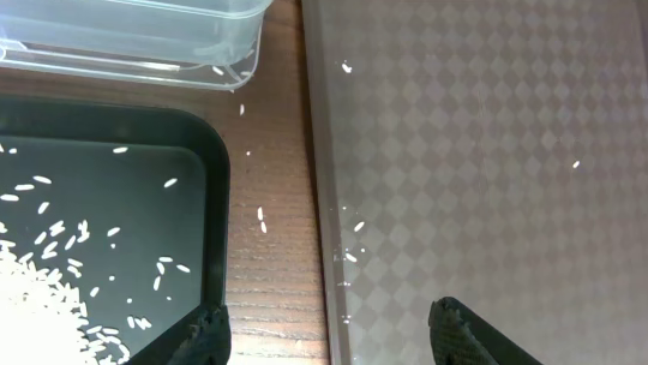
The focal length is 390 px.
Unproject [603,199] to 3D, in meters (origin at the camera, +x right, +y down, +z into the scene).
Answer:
(0.208, 0.013, 0.286)

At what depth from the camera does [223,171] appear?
0.611 feet

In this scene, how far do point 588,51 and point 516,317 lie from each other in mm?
209

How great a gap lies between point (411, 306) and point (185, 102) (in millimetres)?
175

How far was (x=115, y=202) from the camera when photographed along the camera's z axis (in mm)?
194

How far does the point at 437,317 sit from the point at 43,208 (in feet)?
0.610

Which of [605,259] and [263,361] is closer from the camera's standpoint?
[263,361]

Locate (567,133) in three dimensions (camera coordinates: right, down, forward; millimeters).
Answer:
(178, -36, 282)

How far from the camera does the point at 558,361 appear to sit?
263 mm

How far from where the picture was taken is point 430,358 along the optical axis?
23.6cm

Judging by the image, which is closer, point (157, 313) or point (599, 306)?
point (157, 313)

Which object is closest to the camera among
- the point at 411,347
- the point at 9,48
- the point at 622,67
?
the point at 9,48

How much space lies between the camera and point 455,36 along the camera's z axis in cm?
26.1

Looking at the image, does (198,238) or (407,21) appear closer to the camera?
(198,238)

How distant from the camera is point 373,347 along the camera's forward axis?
0.743ft

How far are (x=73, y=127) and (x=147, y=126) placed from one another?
1.32 inches

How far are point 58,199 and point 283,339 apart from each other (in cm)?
13.4

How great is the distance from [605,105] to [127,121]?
32.9 cm

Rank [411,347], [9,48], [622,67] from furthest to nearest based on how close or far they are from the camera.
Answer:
[622,67] → [411,347] → [9,48]

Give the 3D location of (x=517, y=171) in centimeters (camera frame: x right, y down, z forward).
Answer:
(13.3, -0.8, 26.6)

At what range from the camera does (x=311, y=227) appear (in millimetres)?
224

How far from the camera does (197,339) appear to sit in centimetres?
7.7

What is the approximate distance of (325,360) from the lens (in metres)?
0.221
